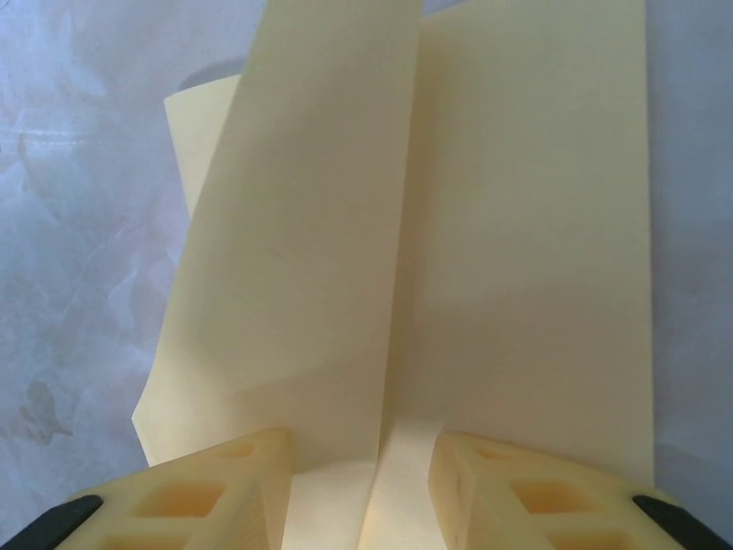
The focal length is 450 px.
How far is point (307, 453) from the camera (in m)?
0.099
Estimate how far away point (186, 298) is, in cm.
11.2
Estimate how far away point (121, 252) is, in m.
0.132
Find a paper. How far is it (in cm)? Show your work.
Location: (515, 252)
Edge pixels: (402, 240), (649, 242)
Apparent size = sqrt((649 - 402)^2 + (242 - 240)^2) = 247 px
Physical size: about 3.8 cm
Distance from the camera = focal length * physical size / apparent size = 450 * 3.8 / 247 = 6.9 cm
